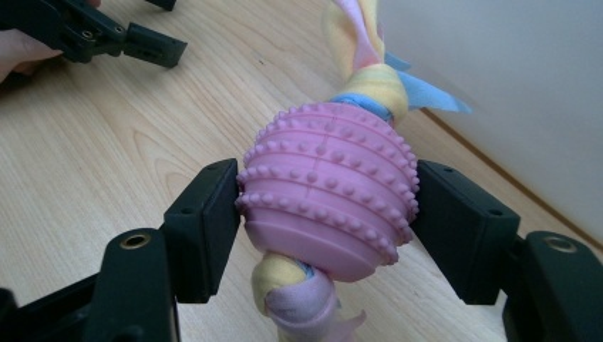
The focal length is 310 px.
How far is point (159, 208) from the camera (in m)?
0.196
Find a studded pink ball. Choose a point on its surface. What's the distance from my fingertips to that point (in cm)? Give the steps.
Where the fingertips would meet: at (325, 188), depth ~ 11.2 cm
Studded pink ball: at (329, 181), depth ~ 7.6 cm
Forward = object depth - fingertip depth = 7.6 - 11.2 = -3.6 cm
Right of the fingertips ~ -0.2 cm
Down from the fingertips ~ -0.4 cm
Distance = sqrt(forward**2 + right**2 + down**2) = sqrt((-3.6)**2 + (-0.2)**2 + (-0.4)**2) = 3.6 cm
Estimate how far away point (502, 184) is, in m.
0.195
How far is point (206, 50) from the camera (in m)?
0.255
